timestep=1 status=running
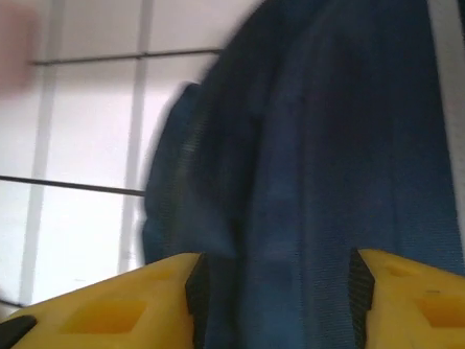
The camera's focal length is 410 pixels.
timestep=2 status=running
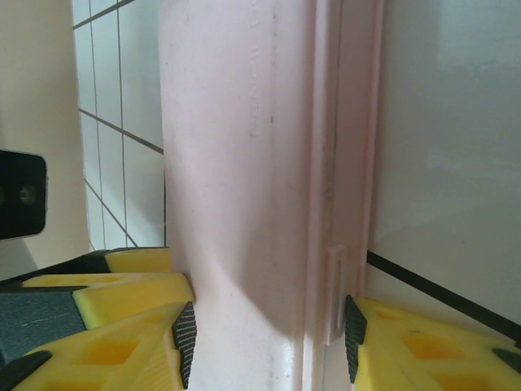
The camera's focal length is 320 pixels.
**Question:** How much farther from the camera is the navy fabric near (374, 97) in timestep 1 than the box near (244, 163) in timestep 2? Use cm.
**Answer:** 6 cm.

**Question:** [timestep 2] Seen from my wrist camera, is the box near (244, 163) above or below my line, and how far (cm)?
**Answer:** Up: 4 cm.

